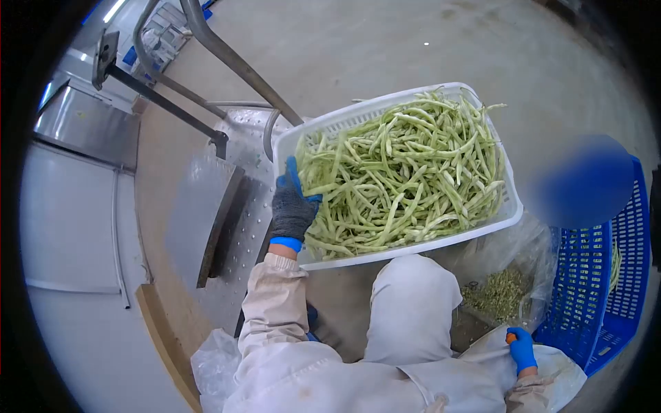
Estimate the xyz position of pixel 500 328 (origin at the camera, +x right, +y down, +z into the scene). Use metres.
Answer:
(0.539, 0.382, 0.507)

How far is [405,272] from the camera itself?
303 millimetres

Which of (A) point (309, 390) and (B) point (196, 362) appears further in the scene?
(B) point (196, 362)

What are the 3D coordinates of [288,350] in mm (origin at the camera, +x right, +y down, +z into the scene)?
(-62, 146, 194)

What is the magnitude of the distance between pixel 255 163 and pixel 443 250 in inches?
31.54

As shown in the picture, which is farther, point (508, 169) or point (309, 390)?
point (508, 169)

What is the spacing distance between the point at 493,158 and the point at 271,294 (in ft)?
1.80

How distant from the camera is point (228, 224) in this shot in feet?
2.58

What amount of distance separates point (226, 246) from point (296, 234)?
60.9 cm

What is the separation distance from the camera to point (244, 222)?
761 mm

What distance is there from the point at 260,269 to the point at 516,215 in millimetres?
531

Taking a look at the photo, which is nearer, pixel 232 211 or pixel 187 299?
pixel 232 211

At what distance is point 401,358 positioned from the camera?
0.987 feet

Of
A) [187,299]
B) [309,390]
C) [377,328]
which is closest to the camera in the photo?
[309,390]

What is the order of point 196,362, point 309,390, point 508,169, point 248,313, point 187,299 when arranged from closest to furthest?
point 309,390 < point 248,313 < point 508,169 < point 196,362 < point 187,299

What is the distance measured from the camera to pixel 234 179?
2.256ft

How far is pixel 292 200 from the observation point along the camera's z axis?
361mm

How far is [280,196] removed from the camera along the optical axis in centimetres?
36.6

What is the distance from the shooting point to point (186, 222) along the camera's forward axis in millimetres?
819

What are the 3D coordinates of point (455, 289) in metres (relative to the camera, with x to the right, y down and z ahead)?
(0.202, 0.132, 0.335)

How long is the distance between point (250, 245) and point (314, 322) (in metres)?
0.43

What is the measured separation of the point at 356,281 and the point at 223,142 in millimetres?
773

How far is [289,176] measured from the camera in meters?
0.38
